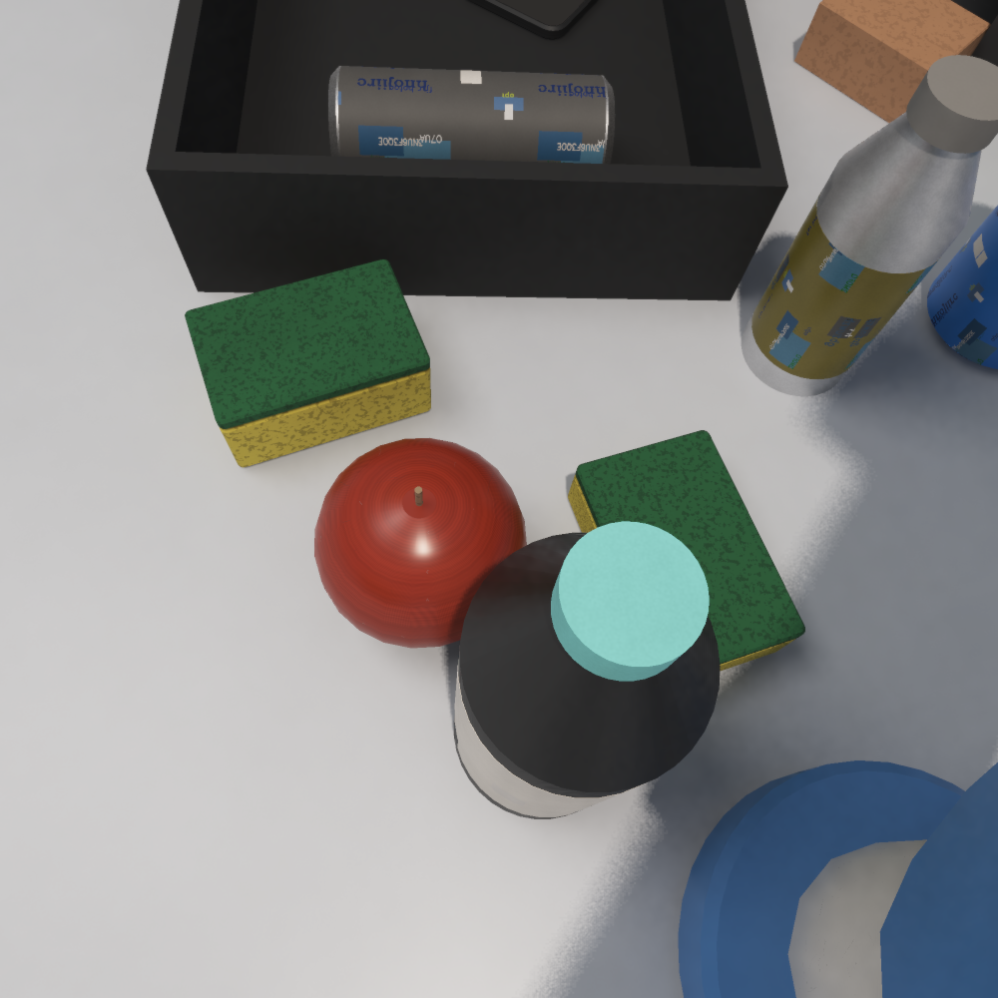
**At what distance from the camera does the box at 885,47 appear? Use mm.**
That's 441 millimetres.

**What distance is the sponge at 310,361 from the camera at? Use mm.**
Roughly 329 millimetres from the viewpoint.

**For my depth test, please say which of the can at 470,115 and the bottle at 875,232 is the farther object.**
The can, it's more distant.

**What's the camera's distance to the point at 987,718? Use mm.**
The point at 987,718 sits about 328 millimetres away.

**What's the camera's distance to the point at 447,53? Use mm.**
It's 463 millimetres away.

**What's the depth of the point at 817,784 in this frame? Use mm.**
Maybe 279 millimetres.

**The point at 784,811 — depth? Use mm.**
The camera is 275 millimetres from the point at 784,811.

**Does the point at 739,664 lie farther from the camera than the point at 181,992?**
yep

